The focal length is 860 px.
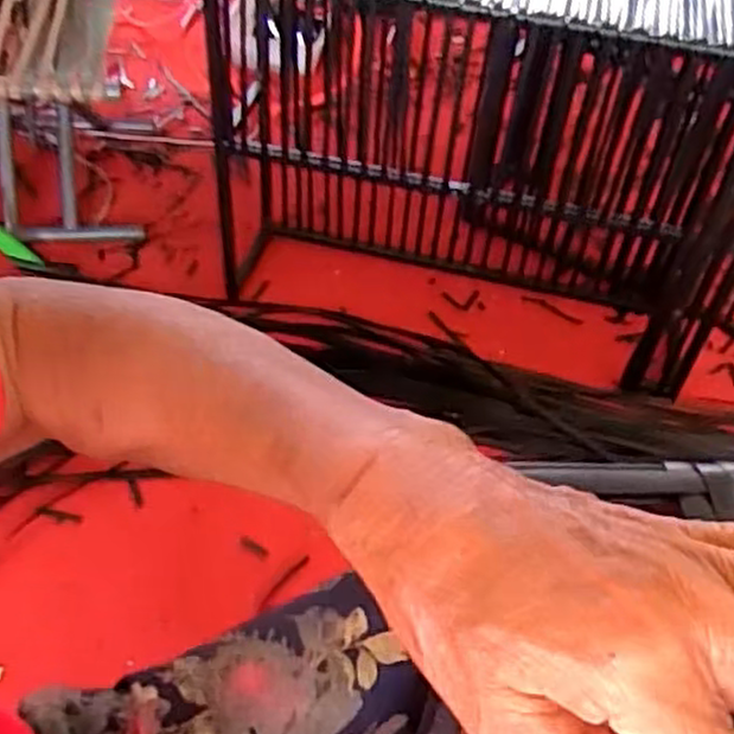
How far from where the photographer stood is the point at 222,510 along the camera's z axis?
3.495ft

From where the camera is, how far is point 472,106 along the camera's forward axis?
5.410ft

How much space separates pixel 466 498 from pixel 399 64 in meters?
1.753

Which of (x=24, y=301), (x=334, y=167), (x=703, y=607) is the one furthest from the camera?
(x=334, y=167)

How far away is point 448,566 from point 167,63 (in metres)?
1.809

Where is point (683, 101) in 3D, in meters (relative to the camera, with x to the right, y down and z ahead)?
(0.474, -0.396, 1.316)

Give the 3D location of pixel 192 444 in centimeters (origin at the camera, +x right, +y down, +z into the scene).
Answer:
(-5.8, 2.6, 28.3)

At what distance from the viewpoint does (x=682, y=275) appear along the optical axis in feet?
4.156

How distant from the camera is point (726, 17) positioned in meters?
1.022

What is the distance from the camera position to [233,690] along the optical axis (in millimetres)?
482

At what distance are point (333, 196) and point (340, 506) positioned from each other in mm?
1220

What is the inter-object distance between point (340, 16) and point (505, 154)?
460mm

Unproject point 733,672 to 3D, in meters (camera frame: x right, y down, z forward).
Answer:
(0.081, 0.068, 0.187)

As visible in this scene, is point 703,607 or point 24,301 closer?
point 703,607

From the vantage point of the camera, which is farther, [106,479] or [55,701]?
[106,479]

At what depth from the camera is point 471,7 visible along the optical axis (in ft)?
3.028

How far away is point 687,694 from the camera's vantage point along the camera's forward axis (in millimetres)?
178

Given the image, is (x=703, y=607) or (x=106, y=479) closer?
(x=703, y=607)

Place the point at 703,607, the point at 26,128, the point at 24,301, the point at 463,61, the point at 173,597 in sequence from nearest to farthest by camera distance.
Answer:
the point at 703,607 → the point at 24,301 → the point at 173,597 → the point at 26,128 → the point at 463,61

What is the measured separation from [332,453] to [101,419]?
4.64 inches

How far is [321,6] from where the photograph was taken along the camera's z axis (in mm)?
1815

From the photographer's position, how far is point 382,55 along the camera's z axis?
1821mm

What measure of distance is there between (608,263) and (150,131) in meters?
0.841
